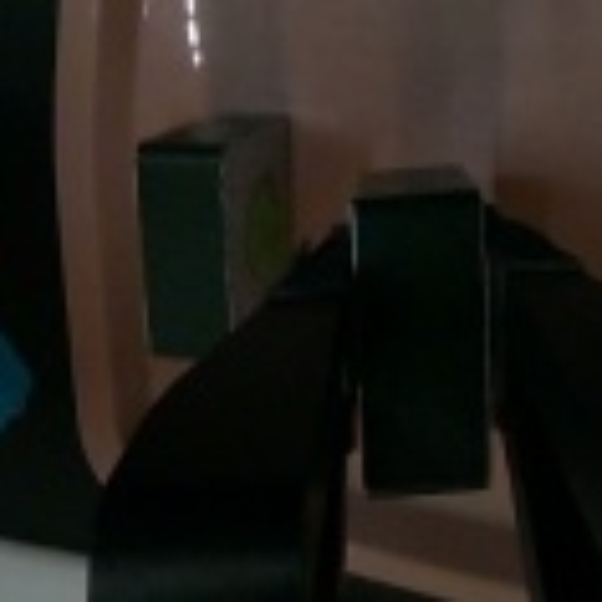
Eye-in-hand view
Prompt: How far does the camera sit from the spot at [262, 252], in mm? Number only.
Response: 184

Prompt: what is the distance from camera to the spot at [216, 79] minus the distance to the spot at [293, 374]
Use mm. Number only.
Response: 108

Prompt: Say the depth of the spot at [446, 211]. Use mm. Number only.
Response: 117

Prompt: Is the spot at [155, 109] less than 100 millimetres out from the lens? Return a boolean.
Response: false

Prompt: Tell which is farther away: the spot at [456, 68] or the spot at [400, 395].
Response: spot at [456, 68]

